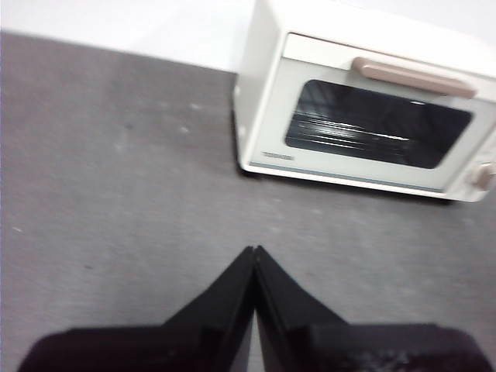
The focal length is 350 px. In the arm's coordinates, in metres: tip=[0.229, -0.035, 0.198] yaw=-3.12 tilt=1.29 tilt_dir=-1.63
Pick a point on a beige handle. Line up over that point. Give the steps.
Beige handle: at (370, 69)
Spot straight below the gripper: below the picture
Gap right in the picture ≈ 0.115 m
Gap up in the picture ≈ 0.263 m
Picture right, in the arm's axes = (cos(yaw), sin(yaw)) = (cos(-3.12), sin(-3.12)) = (-1.000, -0.022)
Picture up, in the arm's axes = (-sin(yaw), cos(yaw)) = (0.022, -1.000)
Move = gap right × picture right + gap up × picture up = 0.115 × (-1.000, -0.022) + 0.263 × (0.022, -1.000) = (-0.109, -0.266) m
Target = tip + move = (0.229, -0.035) + (-0.109, -0.266) = (0.120, -0.301) m
Distance to move = √((-0.109)² + (-0.266)²) = 0.287 m
Lined up before moving (within 0.02 m)? 0.287 ≥ 0.02, so no
